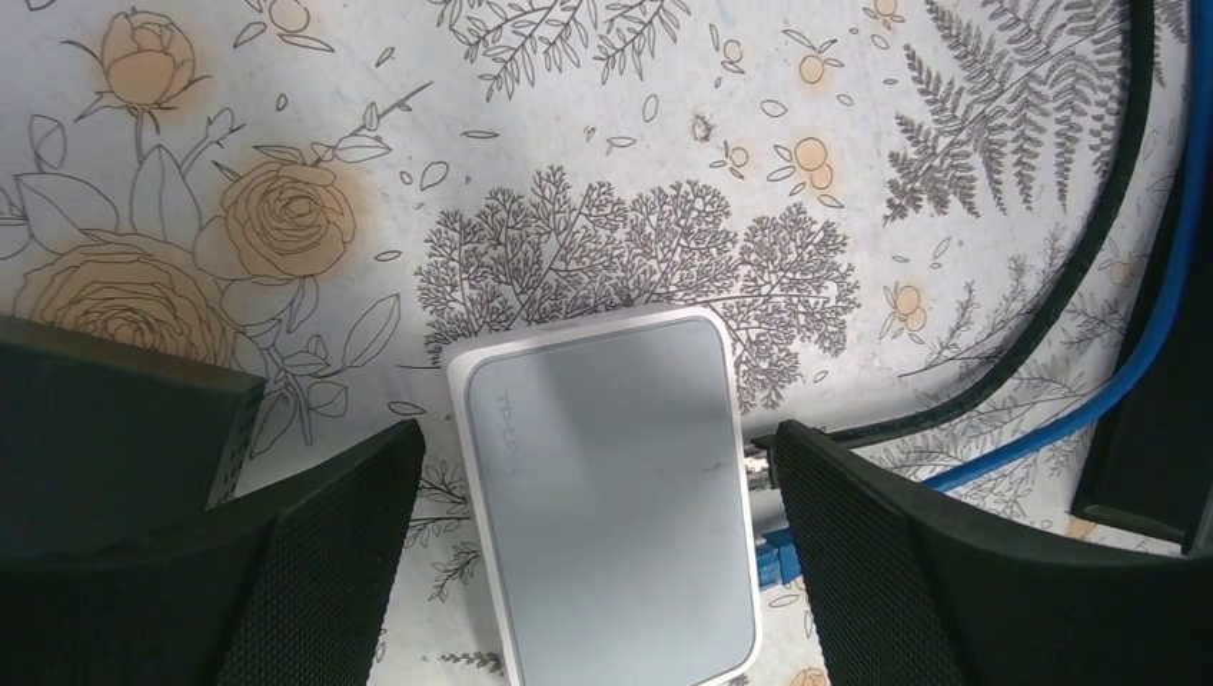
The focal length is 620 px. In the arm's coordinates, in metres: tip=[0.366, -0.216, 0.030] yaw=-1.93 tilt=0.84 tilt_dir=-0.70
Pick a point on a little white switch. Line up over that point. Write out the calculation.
Little white switch: pixel (601, 486)
Where the gripper would land: (600, 426)
Offset right in the image ≈ -0.001 m
Offset up in the image ≈ -0.014 m
Image right, in the arm's axes = (cos(yaw), sin(yaw)) = (cos(-1.93), sin(-1.93)) = (-0.352, -0.936)
Image up, in the arm's axes = (-sin(yaw), cos(yaw)) = (0.936, -0.352)
Move = offset right · image right + offset up · image up = -0.001 · (-0.352, -0.936) + (-0.014) · (0.936, -0.352) = (-0.013, 0.006) m
Goal = tip + move = (0.366, -0.216) + (-0.013, 0.006) = (0.353, -0.210) m
Distance to move = √((-0.013)² + 0.006²) = 0.014 m
Lined up to begin with (within 0.02 m)? 0.014 < 0.02, so yes
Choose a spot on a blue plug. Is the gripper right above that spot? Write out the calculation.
Blue plug: pixel (780, 550)
Where the gripper would land: (600, 426)
Offset right in the image ≈ 0.057 m
Offset up in the image ≈ -0.043 m
Image right, in the arm's axes = (cos(yaw), sin(yaw)) = (cos(-1.93), sin(-1.93)) = (-0.352, -0.936)
Image up, in the arm's axes = (-sin(yaw), cos(yaw)) = (0.936, -0.352)
Move = offset right · image right + offset up · image up = 0.057 · (-0.352, -0.936) + (-0.043) · (0.936, -0.352) = (-0.060, -0.038) m
Goal = tip + move = (0.366, -0.216) + (-0.060, -0.038) = (0.306, -0.254) m
Distance to move = √((-0.060)² + (-0.038)²) = 0.071 m
Lined up (within 0.02 m)? 0.071 ≥ 0.02, so no
